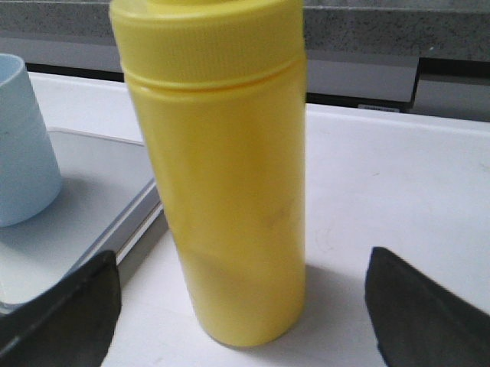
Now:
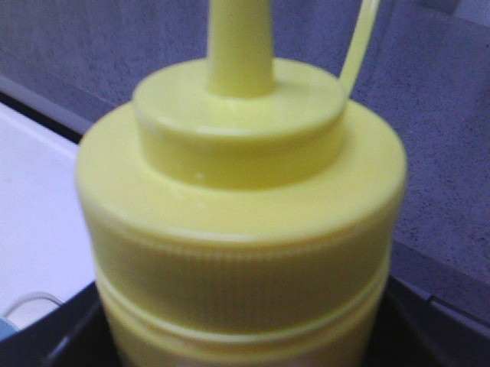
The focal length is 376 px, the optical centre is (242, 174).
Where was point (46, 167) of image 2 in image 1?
[49, 91]
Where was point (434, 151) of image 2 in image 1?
out of view
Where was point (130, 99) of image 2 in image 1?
out of view
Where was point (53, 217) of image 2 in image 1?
[59, 116]
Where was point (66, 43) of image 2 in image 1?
out of view
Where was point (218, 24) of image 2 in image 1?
out of view
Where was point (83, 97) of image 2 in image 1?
[68, 12]
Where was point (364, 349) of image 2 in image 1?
on the gripper
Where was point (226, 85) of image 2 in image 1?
out of view
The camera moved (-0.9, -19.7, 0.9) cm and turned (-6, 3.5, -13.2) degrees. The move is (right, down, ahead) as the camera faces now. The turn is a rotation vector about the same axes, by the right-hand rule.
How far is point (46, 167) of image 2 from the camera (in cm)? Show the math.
Same point in image 1: (49, 91)
Lens distortion: small
With the camera's turn undone = (49, 91) rotated by (6, -3.5, 13.2) degrees = (42, -3)
Disparity in y = -3 - 167 = -170 px
Pixels from centre = -3 - 174 = -177 px
Depth = (focal length * move down - pixels from centre * move ahead) / disparity = (376 * (-19.7) - (-177) * 0.9) / (-170) = (-7407.2 - (-159.3)) / (-170) = -7247.9 / (-170) = 42.6 cm
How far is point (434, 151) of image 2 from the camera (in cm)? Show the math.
Same point in image 1: out of view, so can't triangulate
Estimated depth ≈ 34.7 cm
